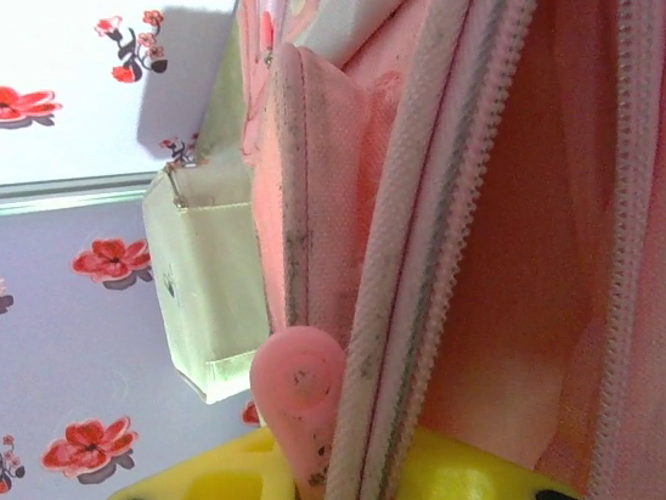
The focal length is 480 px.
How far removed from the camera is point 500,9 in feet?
0.202

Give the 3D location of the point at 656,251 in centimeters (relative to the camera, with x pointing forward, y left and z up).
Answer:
(9.0, -6.2, 0.0)

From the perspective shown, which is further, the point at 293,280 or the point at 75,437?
the point at 75,437

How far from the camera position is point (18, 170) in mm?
665

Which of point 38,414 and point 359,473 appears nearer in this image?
point 359,473

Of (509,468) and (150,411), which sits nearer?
(509,468)

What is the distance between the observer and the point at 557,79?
94mm

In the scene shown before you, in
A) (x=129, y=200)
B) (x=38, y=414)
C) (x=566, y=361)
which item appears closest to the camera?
(x=566, y=361)

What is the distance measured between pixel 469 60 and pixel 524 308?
65 mm

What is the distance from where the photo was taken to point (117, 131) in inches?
25.42

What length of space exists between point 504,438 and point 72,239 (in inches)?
29.99

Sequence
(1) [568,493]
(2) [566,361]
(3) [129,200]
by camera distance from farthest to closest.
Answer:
1. (3) [129,200]
2. (2) [566,361]
3. (1) [568,493]

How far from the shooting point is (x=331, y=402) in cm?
6.7

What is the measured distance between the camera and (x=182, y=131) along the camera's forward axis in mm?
692

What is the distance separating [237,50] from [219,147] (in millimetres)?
151

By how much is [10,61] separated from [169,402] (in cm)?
48.7

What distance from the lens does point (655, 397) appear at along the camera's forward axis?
0.298ft

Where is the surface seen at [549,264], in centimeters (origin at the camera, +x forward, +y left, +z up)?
(10.5, -4.8, -0.3)

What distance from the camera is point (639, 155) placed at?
0.085 meters

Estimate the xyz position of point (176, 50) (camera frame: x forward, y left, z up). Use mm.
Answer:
(531, 176, 224)

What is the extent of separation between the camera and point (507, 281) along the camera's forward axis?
107 mm

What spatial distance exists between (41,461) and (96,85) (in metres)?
0.496
